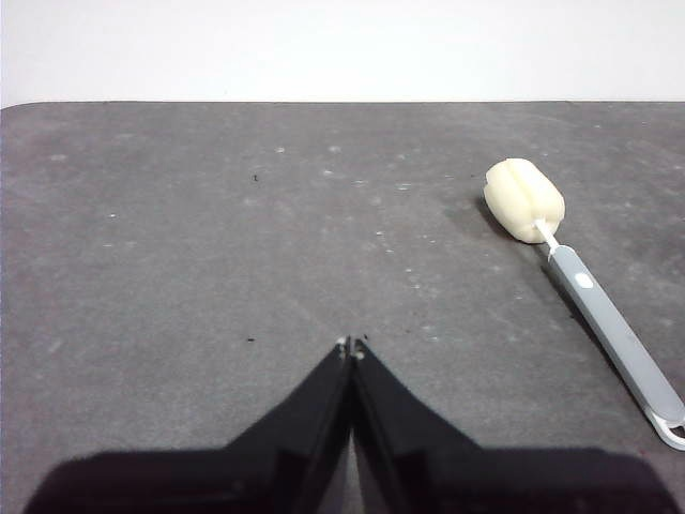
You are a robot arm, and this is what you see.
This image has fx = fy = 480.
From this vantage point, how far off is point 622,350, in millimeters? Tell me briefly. Estimated at 290 mm.
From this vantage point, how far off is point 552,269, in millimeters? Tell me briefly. Estimated at 380 mm.
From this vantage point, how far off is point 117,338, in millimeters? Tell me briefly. Estimated at 296 mm.
